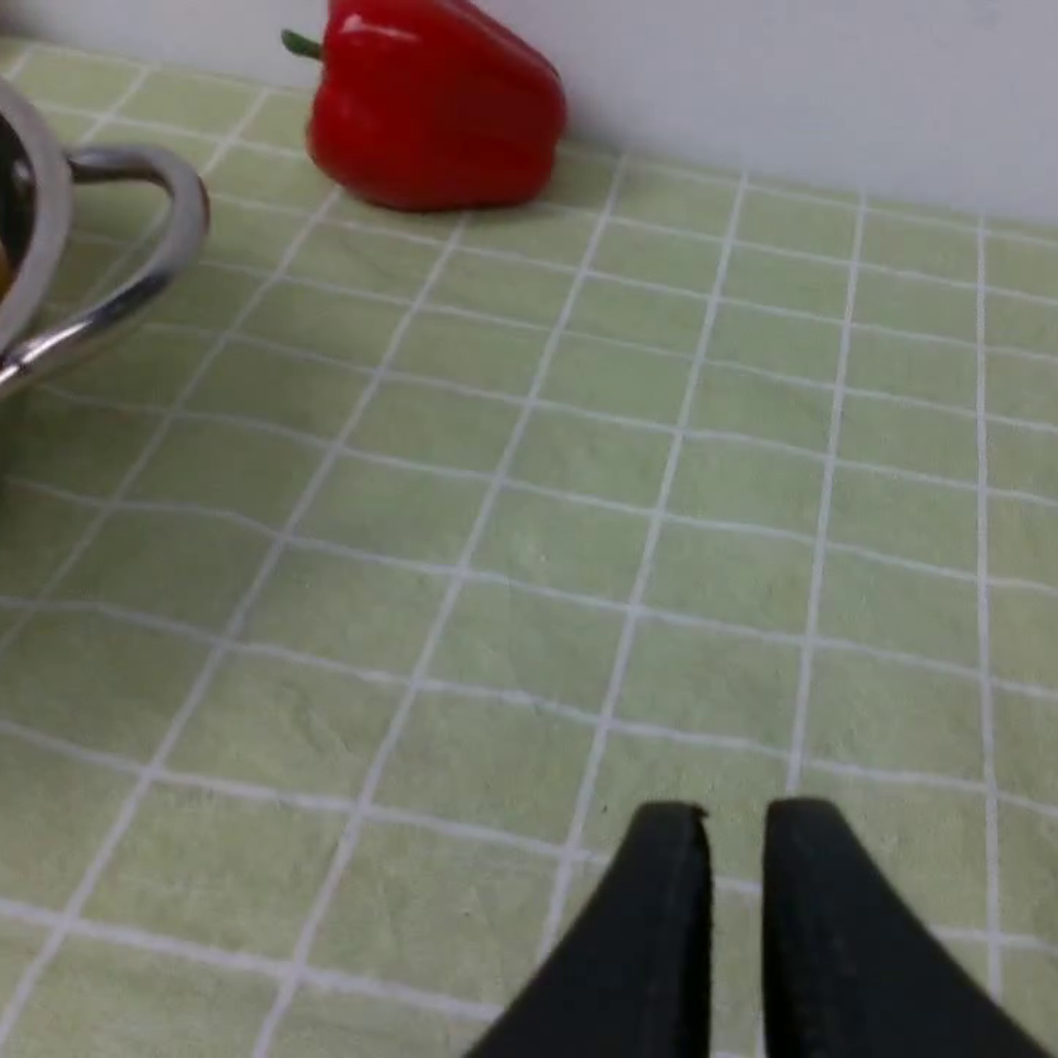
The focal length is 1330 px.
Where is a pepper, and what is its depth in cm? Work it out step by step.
Location: (437, 115)
Endpoints: (313, 105), (565, 105)
Size in the image = 565 - 313 = 252 px
Real size ~ 8.8 cm
Distance = focal length * real size / size in the image = 1330 * 8.8 / 252 = 46.4 cm
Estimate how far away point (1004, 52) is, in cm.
49.8
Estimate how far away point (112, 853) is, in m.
0.291
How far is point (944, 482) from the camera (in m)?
0.418
